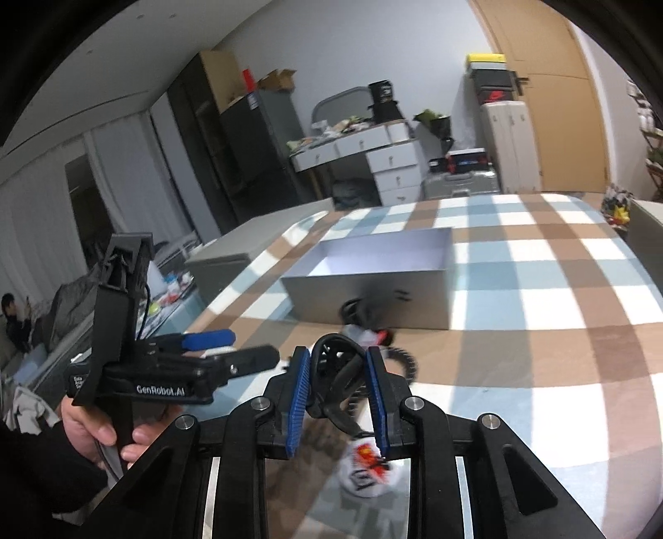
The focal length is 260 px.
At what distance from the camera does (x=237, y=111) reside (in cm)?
171.2

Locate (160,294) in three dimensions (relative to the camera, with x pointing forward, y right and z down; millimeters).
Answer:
(1000, -838, 32)

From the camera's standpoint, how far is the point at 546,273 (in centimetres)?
22.6

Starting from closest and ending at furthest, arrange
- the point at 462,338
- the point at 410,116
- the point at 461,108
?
1. the point at 462,338
2. the point at 461,108
3. the point at 410,116

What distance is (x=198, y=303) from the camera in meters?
0.86

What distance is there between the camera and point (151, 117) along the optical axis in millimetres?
2079

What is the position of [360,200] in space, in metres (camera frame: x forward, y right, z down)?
(1.992, 0.184, -0.710)

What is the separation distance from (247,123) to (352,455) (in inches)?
92.80

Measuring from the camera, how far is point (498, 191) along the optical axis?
116.4cm

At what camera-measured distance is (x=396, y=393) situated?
8.6 cm

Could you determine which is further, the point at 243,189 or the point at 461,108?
the point at 243,189

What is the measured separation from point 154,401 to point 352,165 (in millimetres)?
2302

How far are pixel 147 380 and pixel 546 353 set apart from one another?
0.28m

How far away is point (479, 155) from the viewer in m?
1.12

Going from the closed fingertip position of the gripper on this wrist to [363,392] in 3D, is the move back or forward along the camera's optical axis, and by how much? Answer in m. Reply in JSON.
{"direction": "forward", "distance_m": 0.058}

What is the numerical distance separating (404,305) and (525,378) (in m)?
0.13

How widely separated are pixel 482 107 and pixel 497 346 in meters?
1.77

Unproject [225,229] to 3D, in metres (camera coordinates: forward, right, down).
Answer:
(2.751, -1.324, -0.697)

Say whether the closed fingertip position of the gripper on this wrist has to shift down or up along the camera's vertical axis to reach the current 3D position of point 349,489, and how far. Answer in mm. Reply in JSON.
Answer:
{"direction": "down", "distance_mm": 93}

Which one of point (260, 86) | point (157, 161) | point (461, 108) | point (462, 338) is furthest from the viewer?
point (157, 161)

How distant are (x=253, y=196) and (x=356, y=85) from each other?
1.41m

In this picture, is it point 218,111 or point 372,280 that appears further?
point 218,111

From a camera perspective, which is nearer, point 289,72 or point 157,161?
point 289,72

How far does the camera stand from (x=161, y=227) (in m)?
2.72

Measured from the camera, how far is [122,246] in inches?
4.54

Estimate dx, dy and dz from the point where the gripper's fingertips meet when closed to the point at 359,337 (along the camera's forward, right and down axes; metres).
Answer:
(0.068, 0.015, 0.002)

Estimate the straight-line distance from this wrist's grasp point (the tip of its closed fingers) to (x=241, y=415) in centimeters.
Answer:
6.7
